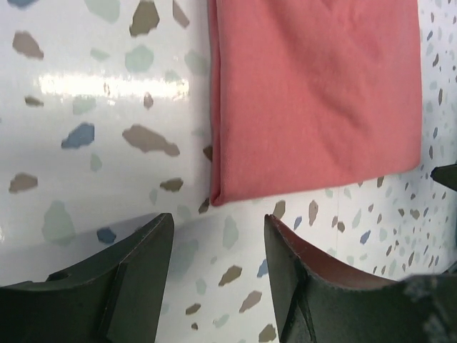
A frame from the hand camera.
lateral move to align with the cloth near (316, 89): Right: 6.6 centimeters.
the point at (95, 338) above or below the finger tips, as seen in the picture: Below.
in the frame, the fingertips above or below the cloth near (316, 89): Below.
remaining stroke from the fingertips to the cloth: 8.9 centimeters.
